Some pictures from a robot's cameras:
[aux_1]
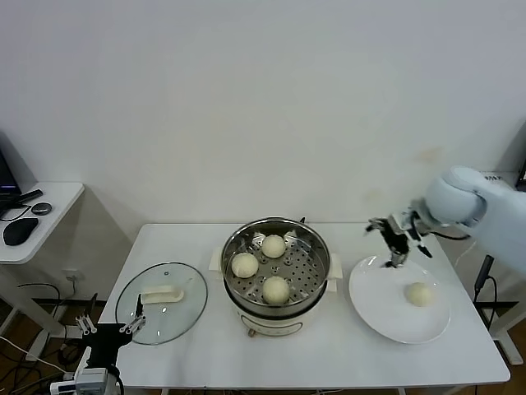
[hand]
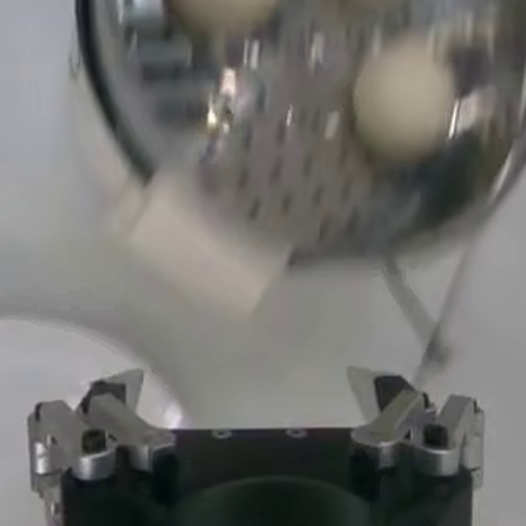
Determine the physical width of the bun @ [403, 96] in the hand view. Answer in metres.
0.070 m
